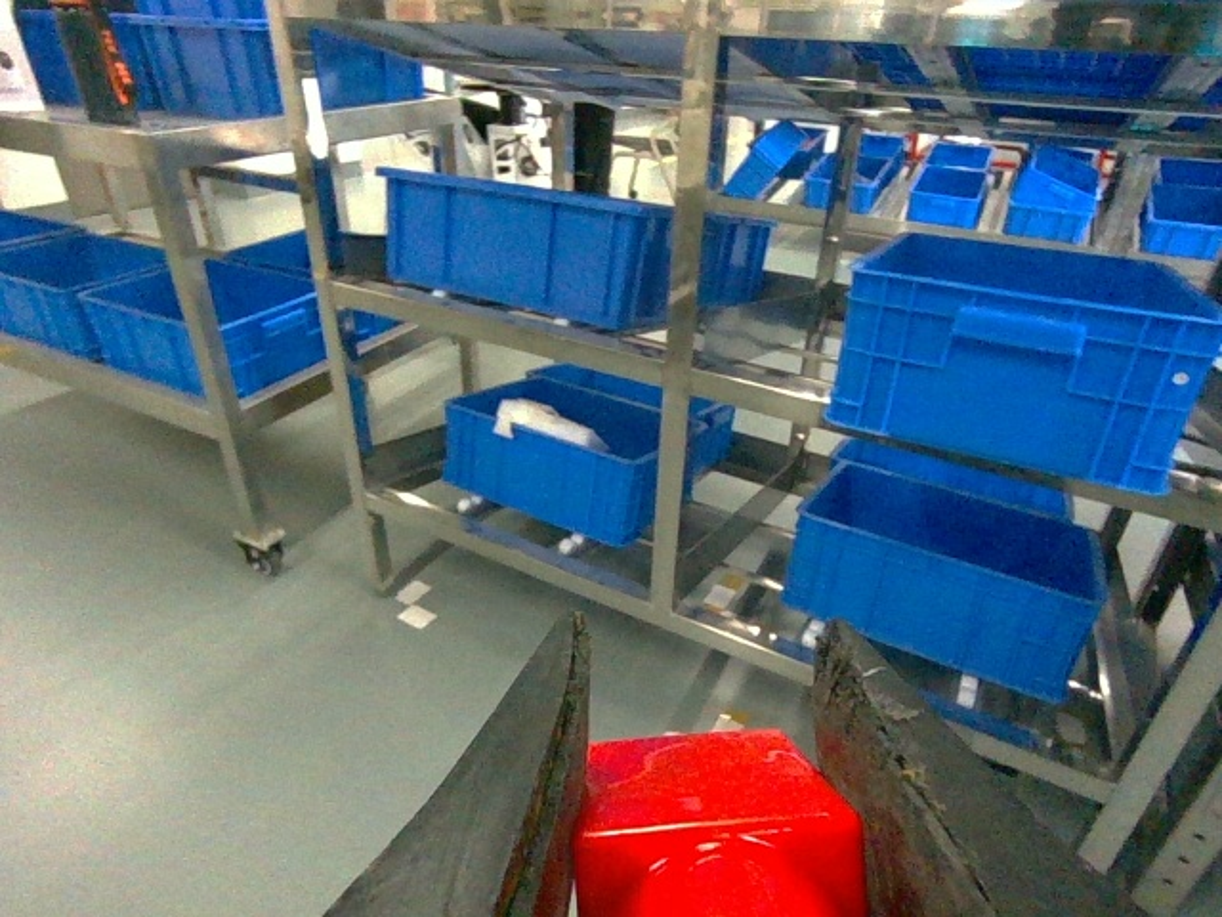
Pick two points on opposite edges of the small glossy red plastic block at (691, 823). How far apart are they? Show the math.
True size ≈ 2.6 cm
Edges: (579, 823), (860, 823)
Size in pixels = 860 - 579 = 281 px
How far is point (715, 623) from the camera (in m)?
1.188
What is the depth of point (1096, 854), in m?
1.024
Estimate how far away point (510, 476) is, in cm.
140.6
